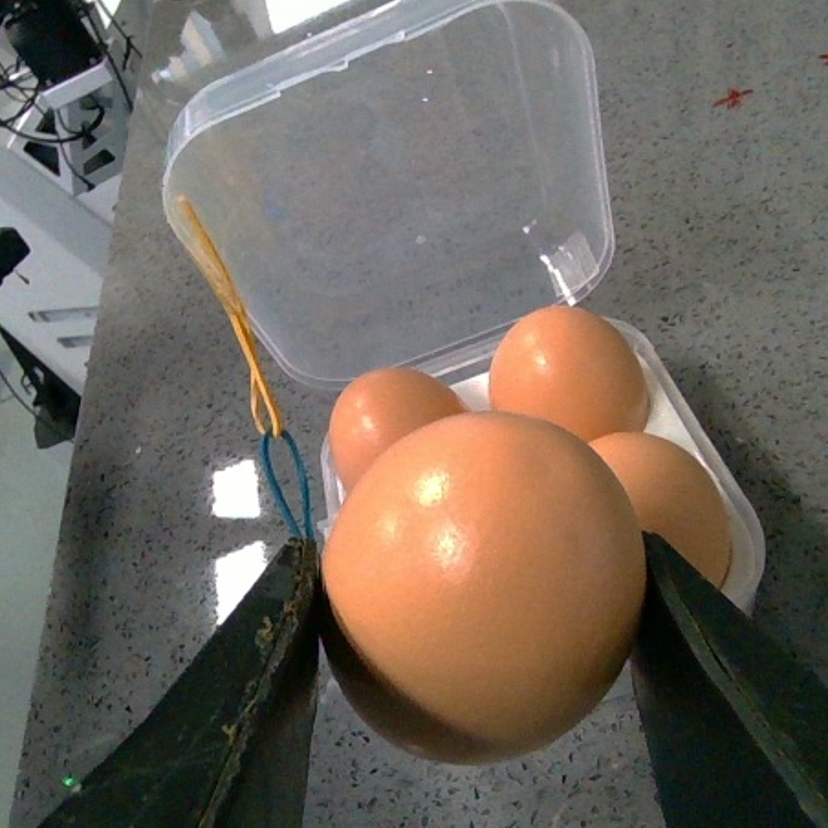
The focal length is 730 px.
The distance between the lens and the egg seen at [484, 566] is 79 mm.
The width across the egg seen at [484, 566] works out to 38 mm.
